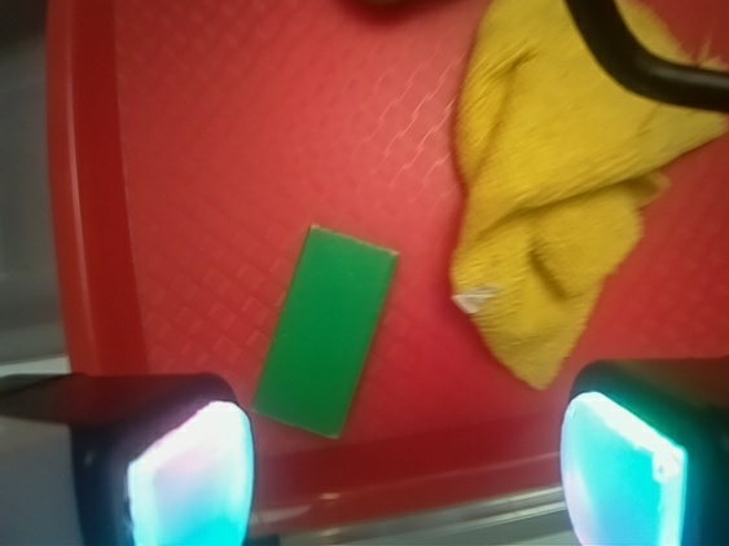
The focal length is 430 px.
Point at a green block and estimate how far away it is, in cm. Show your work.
Location: (334, 300)
Endpoints: (294, 424), (355, 240)
Span in pixels = √((355 − 294)² + (424 − 240)²) = 194 px
Physical span ≈ 6.2 cm
Distance from the camera = focal length × physical span / span in pixels = 430 × 6.2 / 194 = 13.7 cm
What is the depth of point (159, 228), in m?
0.150
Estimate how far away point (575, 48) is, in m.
0.133
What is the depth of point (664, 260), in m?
0.153
